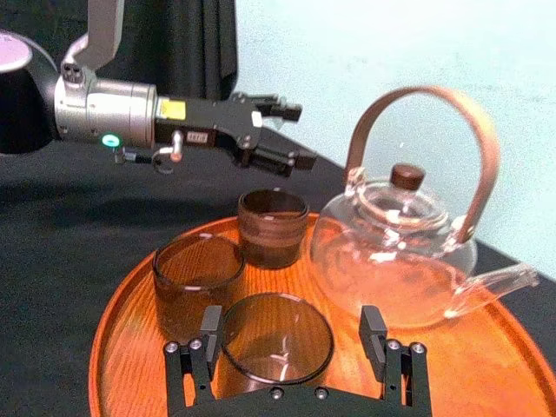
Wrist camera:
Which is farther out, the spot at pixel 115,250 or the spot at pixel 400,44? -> the spot at pixel 400,44
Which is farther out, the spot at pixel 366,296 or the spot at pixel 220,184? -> the spot at pixel 220,184
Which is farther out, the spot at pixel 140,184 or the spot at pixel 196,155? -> the spot at pixel 196,155
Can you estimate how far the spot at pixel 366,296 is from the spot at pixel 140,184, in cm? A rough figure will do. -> 37 centimeters
